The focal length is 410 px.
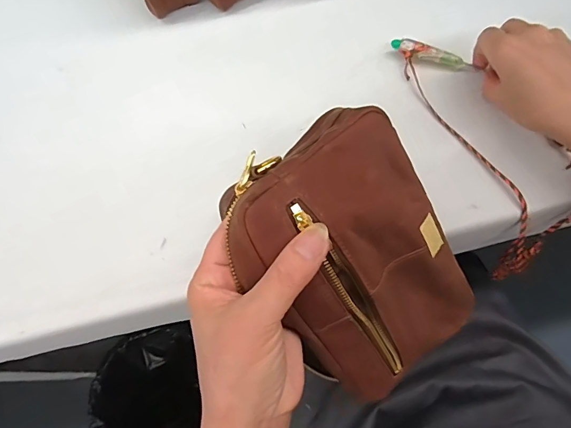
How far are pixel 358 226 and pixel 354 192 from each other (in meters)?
0.020

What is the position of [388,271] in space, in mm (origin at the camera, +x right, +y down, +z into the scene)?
(65, 36, 259)

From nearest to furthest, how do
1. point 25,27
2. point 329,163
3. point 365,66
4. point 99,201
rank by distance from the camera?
point 329,163 → point 99,201 → point 365,66 → point 25,27

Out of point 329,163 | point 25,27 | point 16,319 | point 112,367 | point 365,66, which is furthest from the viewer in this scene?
point 112,367

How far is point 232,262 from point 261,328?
0.156ft

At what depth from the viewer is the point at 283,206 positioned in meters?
0.227

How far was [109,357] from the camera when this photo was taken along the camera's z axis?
2.744 feet

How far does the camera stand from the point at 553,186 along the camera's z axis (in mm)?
372

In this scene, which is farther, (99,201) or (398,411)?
(398,411)

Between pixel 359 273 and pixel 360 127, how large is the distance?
3.34 inches

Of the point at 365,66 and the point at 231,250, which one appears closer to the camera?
the point at 231,250

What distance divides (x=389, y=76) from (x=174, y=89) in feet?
0.720

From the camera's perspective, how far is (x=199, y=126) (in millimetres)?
406

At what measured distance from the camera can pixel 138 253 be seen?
14.17 inches

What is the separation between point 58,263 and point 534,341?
515 millimetres

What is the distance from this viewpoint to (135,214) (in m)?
0.376

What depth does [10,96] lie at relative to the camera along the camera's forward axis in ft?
1.420

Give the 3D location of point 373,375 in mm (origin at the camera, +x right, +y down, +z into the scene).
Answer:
(60, 109, 281)

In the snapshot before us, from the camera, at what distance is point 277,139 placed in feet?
1.228

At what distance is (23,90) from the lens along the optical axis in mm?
436

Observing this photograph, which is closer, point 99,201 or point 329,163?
point 329,163

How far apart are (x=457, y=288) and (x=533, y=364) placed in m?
0.273

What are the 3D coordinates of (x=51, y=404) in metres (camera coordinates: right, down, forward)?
(-1.000, 0.816, 1.822)
